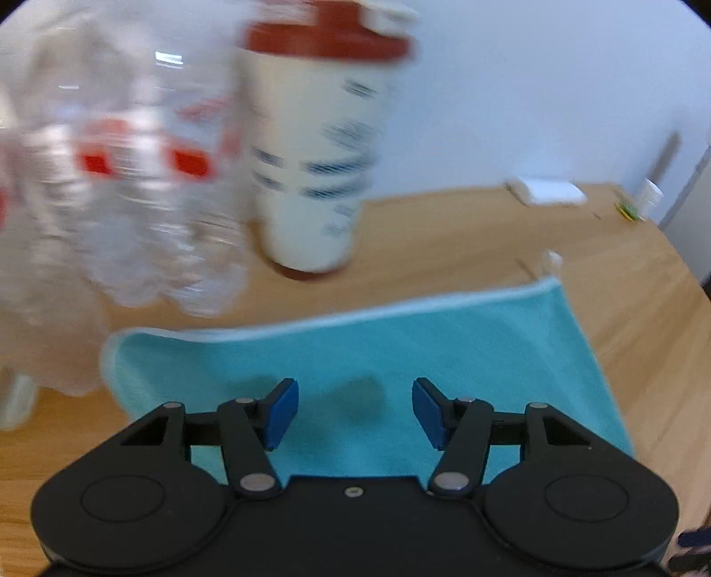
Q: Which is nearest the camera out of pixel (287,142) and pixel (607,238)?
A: pixel (287,142)
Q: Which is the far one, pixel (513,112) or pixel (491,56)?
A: pixel (513,112)
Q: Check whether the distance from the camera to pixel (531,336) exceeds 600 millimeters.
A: no
